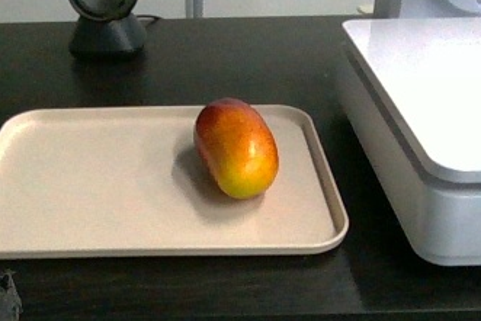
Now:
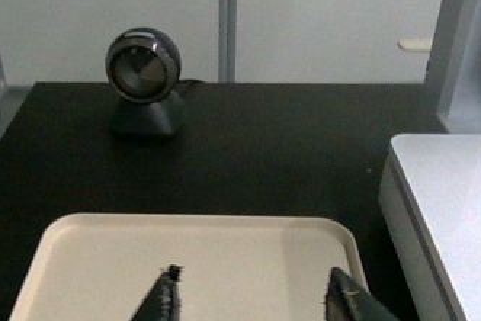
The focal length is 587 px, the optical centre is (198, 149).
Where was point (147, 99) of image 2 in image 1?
[106, 17]
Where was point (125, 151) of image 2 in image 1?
[87, 69]
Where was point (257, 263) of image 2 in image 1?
hidden
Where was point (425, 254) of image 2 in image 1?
[375, 99]
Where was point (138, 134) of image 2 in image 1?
[100, 54]
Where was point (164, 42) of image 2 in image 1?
out of view
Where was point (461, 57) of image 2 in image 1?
out of view
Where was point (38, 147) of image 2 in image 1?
[0, 69]
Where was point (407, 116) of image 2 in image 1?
hidden
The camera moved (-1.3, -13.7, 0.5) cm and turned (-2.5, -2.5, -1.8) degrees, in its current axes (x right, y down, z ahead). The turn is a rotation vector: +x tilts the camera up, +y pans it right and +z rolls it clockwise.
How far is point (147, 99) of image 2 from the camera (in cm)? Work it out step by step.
In image 1: (106, 17)
Lens distortion: small
Without the rotation = (106, 17) rotated by (2.5, 2.5, 1.8) degrees = (136, -12)
Disparity in y = -12 - 99 = -111 px
Pixels from centre = -12 - 149 = -161 px
Depth = (focal length * move down - pixels from centre * move ahead) / disparity = (587 * (-13.7) - (-161) * 0.5) / (-111) = (-8041.9 - (-80.5)) / (-111) = -7961.4 / (-111) = 71.7 cm
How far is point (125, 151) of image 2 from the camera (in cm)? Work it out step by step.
In image 1: (87, 69)
Lens distortion: small
Without the rotation = (87, 69) rotated by (2.5, 2.5, 1.8) degrees = (116, 40)
Disparity in y = 40 - 151 = -111 px
Pixels from centre = 40 - 149 = -109 px
Depth = (focal length * move down - pixels from centre * move ahead) / disparity = (587 * (-13.7) - (-109) * 0.5) / (-111) = (-8041.9 - (-54.5)) / (-111) = -7987.4 / (-111) = 72.0 cm
